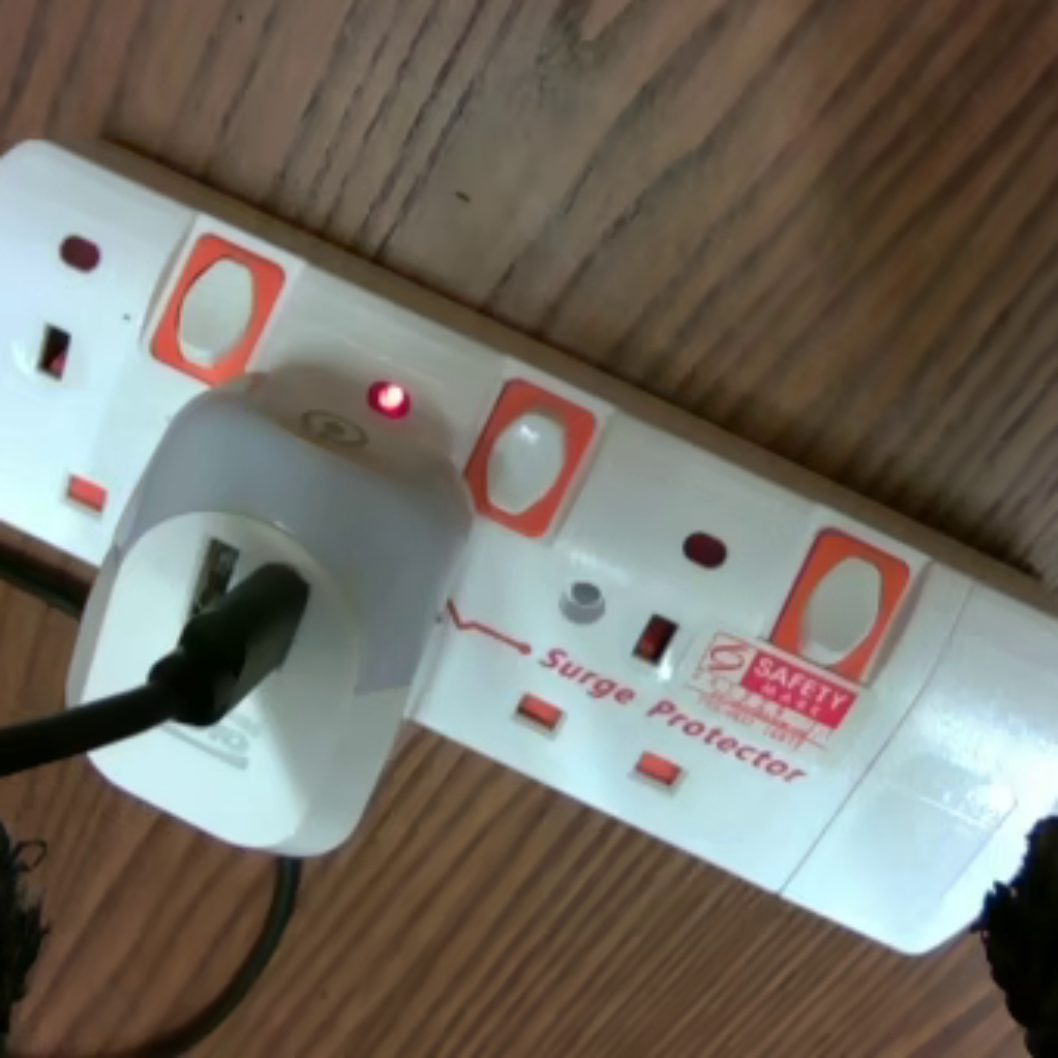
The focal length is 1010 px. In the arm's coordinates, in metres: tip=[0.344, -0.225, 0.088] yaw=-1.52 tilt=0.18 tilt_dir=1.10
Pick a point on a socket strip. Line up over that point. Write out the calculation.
Socket strip: pixel (733, 653)
Spot straight below the gripper: (600, 578)
Gap right in the image ≈ 0.020 m
Gap up in the image ≈ -0.011 m
Image right, in the arm's axes = (cos(yaw), sin(yaw)) = (cos(-1.52), sin(-1.52)) = (0.051, -0.999)
Image up, in the arm's axes = (-sin(yaw), cos(yaw)) = (0.999, 0.051)
Move = gap right × image right + gap up × image up = 0.020 × (0.051, -0.999) + (-0.011) × (0.999, 0.051) = (-0.010, -0.021) m
Target = tip + move = (0.344, -0.225) + (-0.010, -0.021) = (0.334, -0.246) m
Length of the move = √((-0.010)² + (-0.021)²) = 0.023 m
Already lined up (within 0.02 m)? 0.023 ≥ 0.02, so no
